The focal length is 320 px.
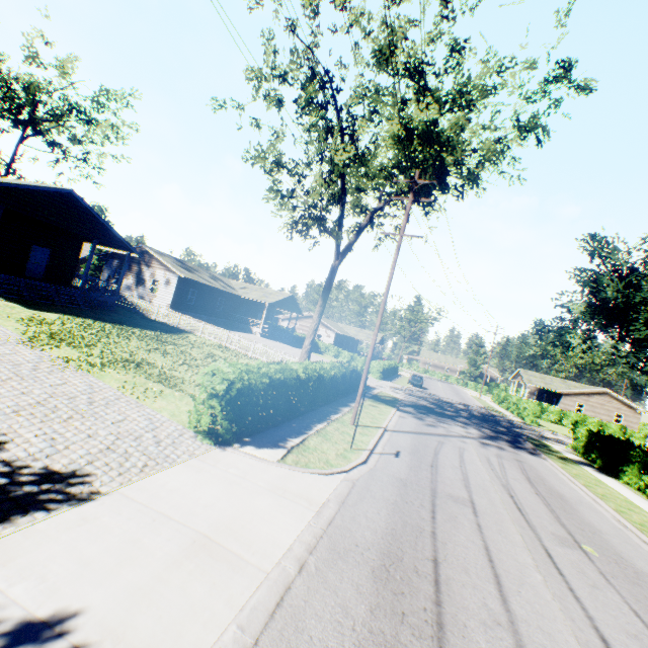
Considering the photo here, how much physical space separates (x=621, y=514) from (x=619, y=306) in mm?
8985

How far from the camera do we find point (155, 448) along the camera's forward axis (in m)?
7.75

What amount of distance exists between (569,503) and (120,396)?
16.1 metres

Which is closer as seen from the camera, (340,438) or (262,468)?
(262,468)

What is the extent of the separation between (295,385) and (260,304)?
36.8 m

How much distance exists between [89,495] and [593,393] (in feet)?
213

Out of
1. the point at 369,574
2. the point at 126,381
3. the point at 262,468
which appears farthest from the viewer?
the point at 126,381

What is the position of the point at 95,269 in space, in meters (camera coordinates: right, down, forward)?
(-41.27, -9.79, 58.56)

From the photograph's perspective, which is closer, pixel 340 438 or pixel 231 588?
pixel 231 588

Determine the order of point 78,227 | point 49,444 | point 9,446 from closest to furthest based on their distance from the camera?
point 9,446 → point 49,444 → point 78,227

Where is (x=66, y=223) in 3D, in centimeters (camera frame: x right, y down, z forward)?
(-1530, -598, 1923)

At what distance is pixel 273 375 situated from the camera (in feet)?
36.5

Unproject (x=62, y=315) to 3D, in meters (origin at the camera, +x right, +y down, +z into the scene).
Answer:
(-13.33, -0.44, 16.50)

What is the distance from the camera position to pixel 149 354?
1596 cm

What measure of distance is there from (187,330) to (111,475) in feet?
70.6

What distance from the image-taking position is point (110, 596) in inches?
152

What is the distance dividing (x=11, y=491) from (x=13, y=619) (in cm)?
248

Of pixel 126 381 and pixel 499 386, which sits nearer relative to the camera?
pixel 126 381

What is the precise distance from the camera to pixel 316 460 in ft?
31.2

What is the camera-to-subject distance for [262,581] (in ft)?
15.5

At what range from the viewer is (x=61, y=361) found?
10852 mm

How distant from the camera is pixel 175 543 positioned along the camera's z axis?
4949 mm

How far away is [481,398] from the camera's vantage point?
53281 mm
